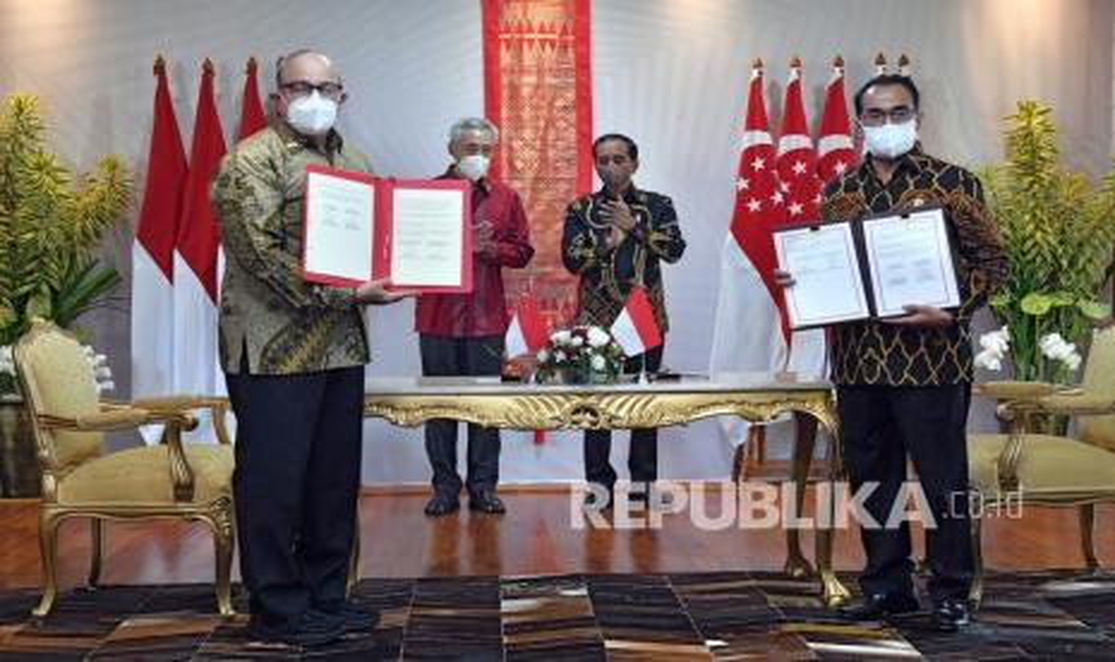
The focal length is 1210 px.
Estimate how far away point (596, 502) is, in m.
5.36
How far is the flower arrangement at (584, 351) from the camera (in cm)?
363.1
